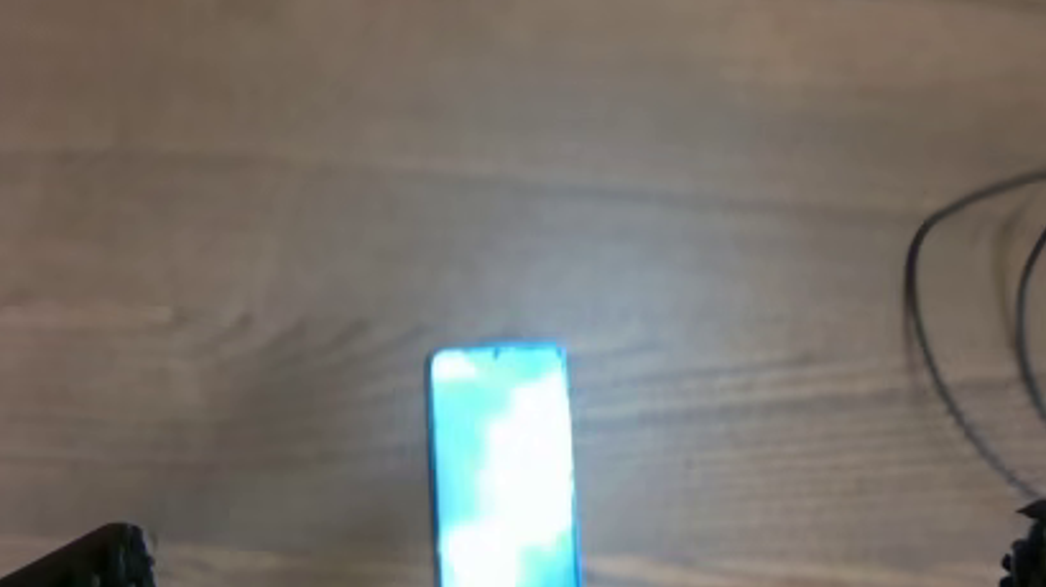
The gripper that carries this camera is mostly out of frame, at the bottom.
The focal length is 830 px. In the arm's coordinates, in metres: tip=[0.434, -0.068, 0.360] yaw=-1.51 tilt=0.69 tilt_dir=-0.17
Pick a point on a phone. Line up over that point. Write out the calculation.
Phone: pixel (501, 417)
Where the gripper would land: (429, 478)
Error right in the image ~ 0.037 m
Error up in the image ~ 0.033 m
Image right, in the arm's axes = (cos(yaw), sin(yaw)) = (cos(-1.51), sin(-1.51)) = (0.061, -0.998)
Image up, in the arm's axes = (-sin(yaw), cos(yaw)) = (0.998, 0.061)
Move = error right * image right + error up * image up = 0.037 * (0.061, -0.998) + 0.033 * (0.998, 0.061) = (0.035, -0.035) m
Goal = tip + move = (0.434, -0.068) + (0.035, -0.035) = (0.469, -0.103) m
Length of the move = sqrt(0.035**2 + (-0.035)**2) = 0.049 m
Lined up to begin with (within 0.02 m)? 0.049 >= 0.02, so no
